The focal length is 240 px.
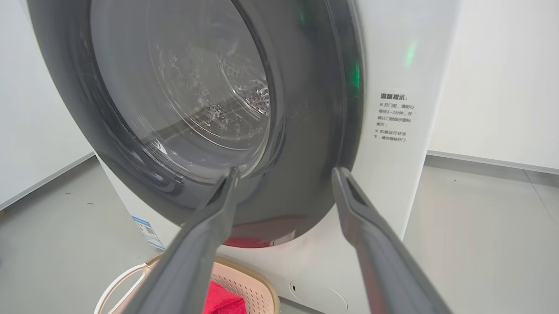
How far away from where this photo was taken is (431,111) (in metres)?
0.199

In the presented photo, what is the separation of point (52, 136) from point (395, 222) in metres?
1.200

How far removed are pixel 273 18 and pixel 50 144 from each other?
3.692 ft

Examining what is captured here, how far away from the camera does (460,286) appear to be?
47.7cm

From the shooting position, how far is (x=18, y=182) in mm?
788

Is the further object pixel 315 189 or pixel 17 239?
pixel 17 239

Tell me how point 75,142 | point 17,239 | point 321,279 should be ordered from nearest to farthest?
point 321,279 < point 17,239 < point 75,142

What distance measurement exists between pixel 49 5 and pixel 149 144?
217 millimetres

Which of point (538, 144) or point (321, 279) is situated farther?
point (538, 144)

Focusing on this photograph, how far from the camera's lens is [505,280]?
18.69 inches

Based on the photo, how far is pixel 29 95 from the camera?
793 mm

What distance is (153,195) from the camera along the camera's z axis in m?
0.407

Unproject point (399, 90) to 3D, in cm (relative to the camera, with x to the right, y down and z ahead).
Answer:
(10.0, -5.6, 20.0)

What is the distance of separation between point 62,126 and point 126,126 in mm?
795

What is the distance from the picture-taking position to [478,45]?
2.047ft

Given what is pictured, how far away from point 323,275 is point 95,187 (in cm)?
99.1

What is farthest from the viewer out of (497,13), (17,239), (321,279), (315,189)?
(17,239)

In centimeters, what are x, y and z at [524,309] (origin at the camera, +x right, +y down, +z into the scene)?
(48.7, 30.2, 42.0)

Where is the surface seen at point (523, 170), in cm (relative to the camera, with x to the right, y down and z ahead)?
(84.5, 4.7, 78.3)

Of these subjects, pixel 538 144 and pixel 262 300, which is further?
pixel 538 144

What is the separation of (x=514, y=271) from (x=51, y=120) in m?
1.511

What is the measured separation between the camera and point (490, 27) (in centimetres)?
59.6

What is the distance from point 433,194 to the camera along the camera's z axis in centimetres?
73.0
